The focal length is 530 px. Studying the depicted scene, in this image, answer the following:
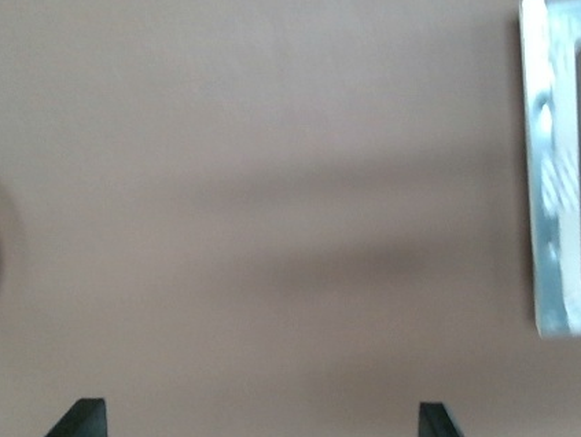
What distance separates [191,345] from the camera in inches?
21.83

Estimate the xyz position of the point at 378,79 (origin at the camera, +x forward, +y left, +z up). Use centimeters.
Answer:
(48.1, -8.0, 12.7)

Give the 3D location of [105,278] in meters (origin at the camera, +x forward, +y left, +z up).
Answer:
(0.546, 0.189, -0.061)

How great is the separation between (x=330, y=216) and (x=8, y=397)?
409 mm

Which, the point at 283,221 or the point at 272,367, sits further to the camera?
the point at 272,367

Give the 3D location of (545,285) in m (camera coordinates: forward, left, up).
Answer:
(0.474, -0.233, -0.061)

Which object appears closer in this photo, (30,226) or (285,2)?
(285,2)

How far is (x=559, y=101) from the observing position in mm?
437

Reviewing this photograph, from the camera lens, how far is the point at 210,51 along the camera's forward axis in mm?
488

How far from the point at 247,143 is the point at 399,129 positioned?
0.142m

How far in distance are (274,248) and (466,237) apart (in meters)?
0.187

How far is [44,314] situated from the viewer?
561mm

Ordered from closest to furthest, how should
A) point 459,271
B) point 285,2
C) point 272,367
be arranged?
point 285,2 < point 459,271 < point 272,367

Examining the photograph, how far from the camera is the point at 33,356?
1.880 ft

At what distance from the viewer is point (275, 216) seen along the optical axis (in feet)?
1.695

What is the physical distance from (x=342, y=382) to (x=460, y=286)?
0.516ft

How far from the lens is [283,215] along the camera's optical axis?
0.516 m

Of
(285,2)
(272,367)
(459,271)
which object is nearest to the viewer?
(285,2)

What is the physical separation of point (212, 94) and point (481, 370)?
15.12 inches

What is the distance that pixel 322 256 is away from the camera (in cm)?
52.2

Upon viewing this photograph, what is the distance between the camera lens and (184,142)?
0.508 metres
